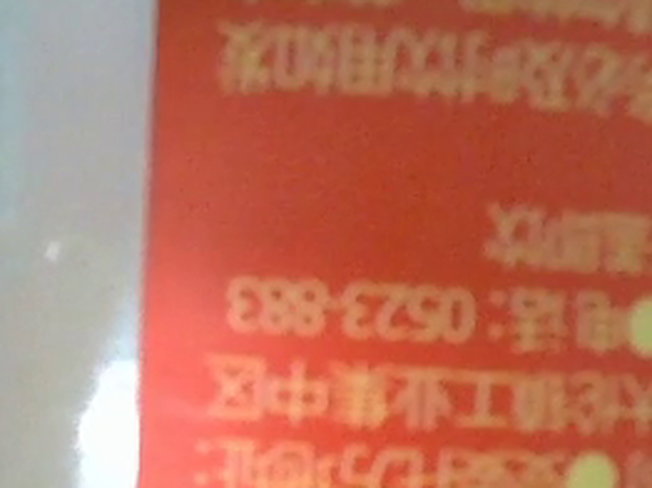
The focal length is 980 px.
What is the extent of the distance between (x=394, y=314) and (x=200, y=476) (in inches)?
0.48

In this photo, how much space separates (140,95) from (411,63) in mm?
13

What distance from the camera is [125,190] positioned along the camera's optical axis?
5.0 centimetres

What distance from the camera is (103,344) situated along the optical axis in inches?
1.93

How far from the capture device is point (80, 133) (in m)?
0.051

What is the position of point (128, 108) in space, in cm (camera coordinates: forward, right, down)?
(5.0, -1.0, -0.7)

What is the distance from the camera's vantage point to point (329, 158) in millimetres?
48

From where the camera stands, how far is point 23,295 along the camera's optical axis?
0.168 ft

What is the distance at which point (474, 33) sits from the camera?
4.9cm

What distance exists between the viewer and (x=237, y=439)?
4.7cm

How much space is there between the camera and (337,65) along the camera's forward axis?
0.158 ft

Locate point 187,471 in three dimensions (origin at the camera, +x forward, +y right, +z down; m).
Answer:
(0.047, -0.007, 0.011)

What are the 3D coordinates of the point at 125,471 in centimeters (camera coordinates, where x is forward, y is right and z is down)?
(4.8, -1.0, 1.1)

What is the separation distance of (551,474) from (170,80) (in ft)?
0.089

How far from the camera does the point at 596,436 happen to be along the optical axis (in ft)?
0.161
